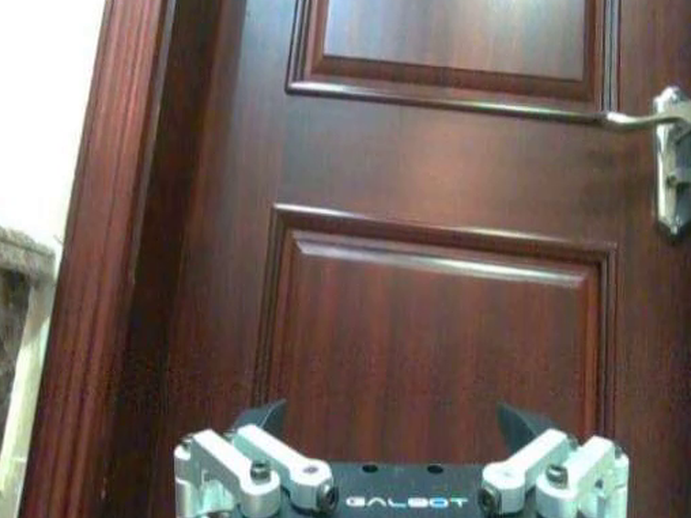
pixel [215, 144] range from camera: 62.2 cm.
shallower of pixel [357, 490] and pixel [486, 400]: Pixel [357, 490].
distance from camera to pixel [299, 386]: 56.5 cm.
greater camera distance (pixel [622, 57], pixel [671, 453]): Pixel [622, 57].
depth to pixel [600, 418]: 51.9 cm.
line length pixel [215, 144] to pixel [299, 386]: 27.5 cm.
